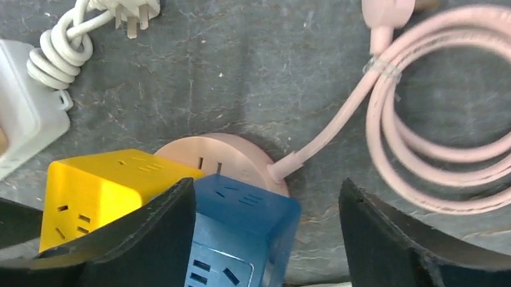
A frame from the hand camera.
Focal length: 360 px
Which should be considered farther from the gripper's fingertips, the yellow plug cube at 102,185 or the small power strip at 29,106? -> The small power strip
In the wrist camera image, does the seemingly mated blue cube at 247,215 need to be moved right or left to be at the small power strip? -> Left
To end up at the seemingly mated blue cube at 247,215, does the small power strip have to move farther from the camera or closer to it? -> Closer
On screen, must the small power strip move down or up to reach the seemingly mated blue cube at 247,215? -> Down
